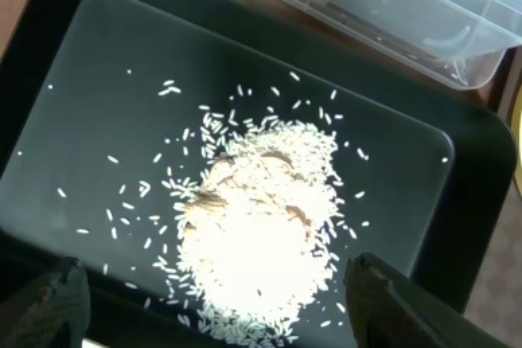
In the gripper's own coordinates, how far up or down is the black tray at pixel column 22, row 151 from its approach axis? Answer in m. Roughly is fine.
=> down: 0.05 m
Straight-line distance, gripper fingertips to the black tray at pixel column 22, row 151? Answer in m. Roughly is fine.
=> 0.19 m
